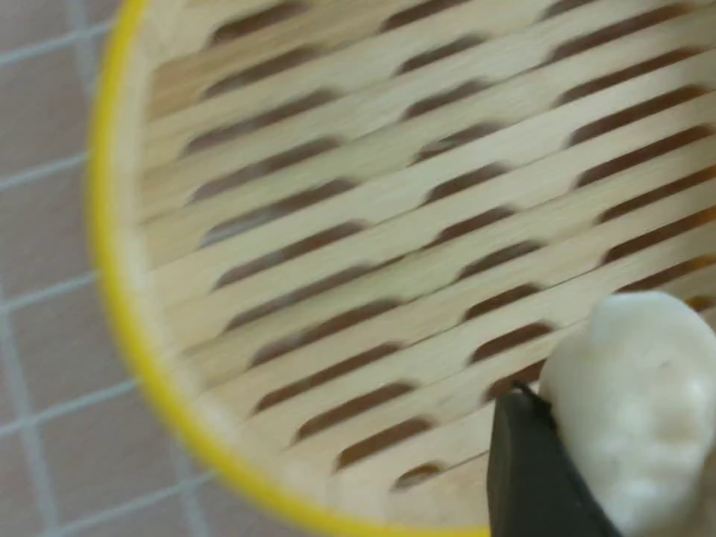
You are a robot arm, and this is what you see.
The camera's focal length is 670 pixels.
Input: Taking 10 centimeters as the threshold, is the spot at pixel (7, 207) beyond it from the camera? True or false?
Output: true
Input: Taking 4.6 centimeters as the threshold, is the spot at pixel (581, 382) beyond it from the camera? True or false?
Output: true
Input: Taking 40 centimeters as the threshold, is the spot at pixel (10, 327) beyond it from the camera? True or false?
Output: false
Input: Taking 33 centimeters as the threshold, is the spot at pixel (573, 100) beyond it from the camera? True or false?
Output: false
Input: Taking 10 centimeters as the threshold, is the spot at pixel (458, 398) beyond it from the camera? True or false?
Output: true
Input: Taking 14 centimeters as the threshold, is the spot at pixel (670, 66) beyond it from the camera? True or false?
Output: true
